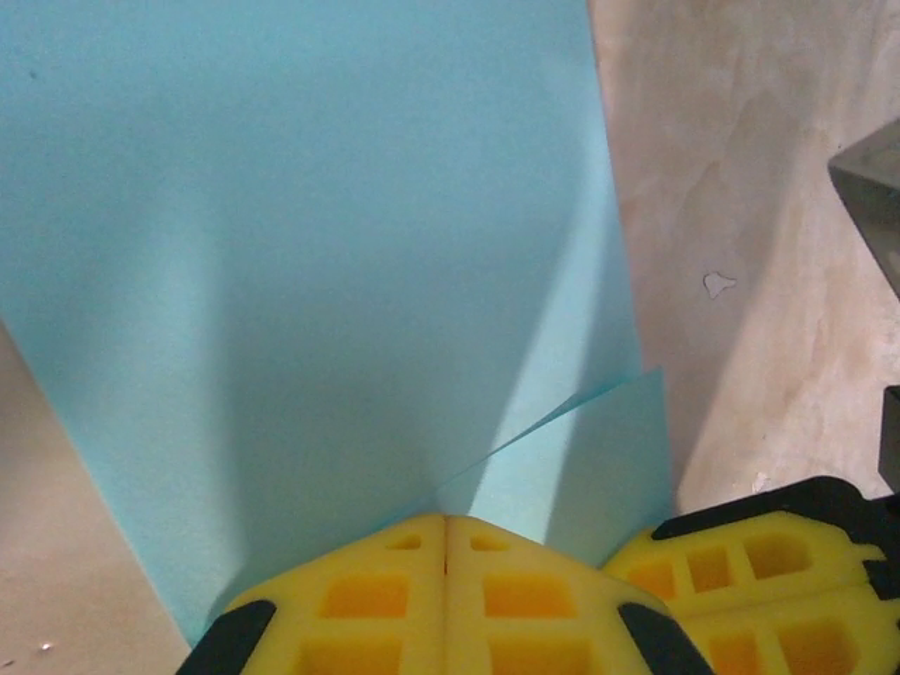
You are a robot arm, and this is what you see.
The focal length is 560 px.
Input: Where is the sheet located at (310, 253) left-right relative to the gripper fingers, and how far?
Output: left 19 mm
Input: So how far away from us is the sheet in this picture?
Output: around 76 mm
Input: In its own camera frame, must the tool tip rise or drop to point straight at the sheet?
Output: up
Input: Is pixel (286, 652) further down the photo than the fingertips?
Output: yes
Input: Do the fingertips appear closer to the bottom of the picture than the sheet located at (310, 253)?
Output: yes
